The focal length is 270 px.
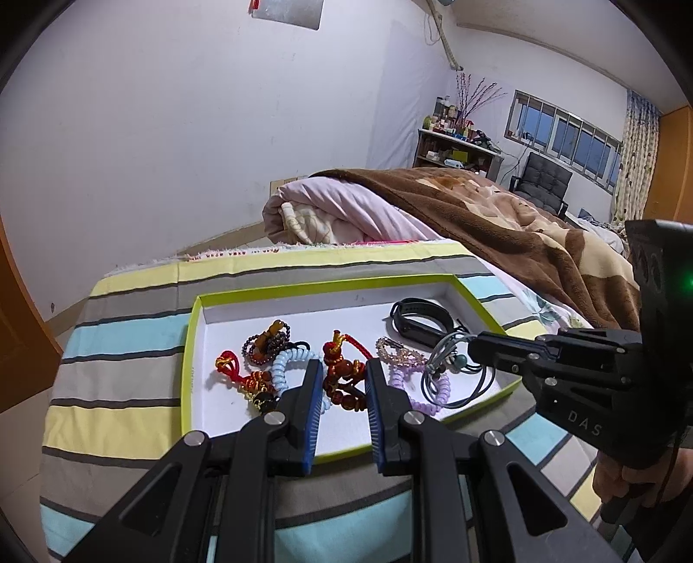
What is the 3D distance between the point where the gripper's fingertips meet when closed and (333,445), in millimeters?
72

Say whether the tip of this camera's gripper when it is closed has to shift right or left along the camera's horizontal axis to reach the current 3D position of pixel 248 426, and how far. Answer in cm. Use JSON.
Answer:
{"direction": "left", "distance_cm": 2.8}

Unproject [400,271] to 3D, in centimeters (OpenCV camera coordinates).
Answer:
(7.6, -3.4, 34.0)

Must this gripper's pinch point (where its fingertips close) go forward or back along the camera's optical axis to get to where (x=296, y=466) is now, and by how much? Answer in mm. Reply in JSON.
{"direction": "back", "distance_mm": 67}

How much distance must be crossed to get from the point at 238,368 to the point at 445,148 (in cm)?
255.0

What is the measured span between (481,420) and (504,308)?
7.04 inches

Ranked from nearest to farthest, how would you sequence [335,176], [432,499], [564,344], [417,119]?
[432,499], [564,344], [335,176], [417,119]

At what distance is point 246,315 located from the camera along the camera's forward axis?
0.780 feet

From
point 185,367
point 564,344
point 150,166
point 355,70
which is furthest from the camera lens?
point 355,70

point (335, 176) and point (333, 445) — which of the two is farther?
point (335, 176)

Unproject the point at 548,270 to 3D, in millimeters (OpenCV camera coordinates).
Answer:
(517, -67, 516)

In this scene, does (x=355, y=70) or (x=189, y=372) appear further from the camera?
(x=355, y=70)

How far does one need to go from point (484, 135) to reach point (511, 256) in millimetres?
1785

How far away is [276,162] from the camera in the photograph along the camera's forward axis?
3.917 ft

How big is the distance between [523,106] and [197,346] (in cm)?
285.1

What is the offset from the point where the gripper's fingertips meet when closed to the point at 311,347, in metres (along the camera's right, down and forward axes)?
(-0.026, 0.008, 0.094)

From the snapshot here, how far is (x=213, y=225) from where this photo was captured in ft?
3.699

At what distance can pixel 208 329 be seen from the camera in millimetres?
224

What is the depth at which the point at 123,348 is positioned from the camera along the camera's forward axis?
7.26 inches

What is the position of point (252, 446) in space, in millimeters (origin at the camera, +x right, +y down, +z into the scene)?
(-25, 42, 63)

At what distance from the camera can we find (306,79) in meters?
0.996

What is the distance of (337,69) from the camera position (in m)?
1.072

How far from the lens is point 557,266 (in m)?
0.526

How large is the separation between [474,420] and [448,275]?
6.53 inches

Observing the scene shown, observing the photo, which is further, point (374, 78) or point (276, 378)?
point (374, 78)

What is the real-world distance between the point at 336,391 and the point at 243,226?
1316 mm

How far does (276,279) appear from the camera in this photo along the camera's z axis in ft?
0.967
